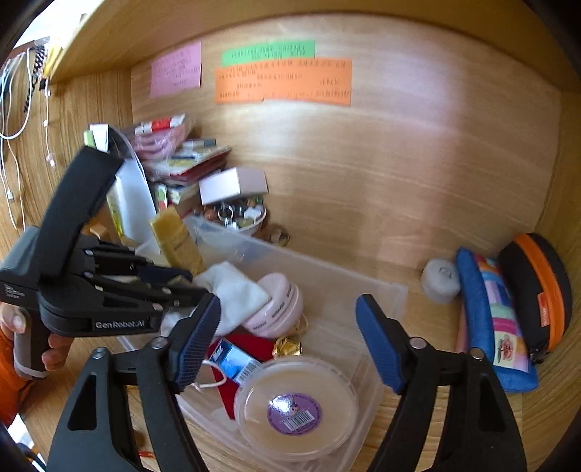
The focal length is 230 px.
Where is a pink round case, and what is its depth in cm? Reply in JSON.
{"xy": [279, 304], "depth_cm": 17.7}
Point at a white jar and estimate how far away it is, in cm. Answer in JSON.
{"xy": [440, 279], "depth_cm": 24.6}
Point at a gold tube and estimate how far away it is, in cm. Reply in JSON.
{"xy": [178, 240], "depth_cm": 21.3}
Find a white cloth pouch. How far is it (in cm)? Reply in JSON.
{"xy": [235, 289], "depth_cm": 18.1}
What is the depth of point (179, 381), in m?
0.058
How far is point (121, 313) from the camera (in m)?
0.096
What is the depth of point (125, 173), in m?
0.274
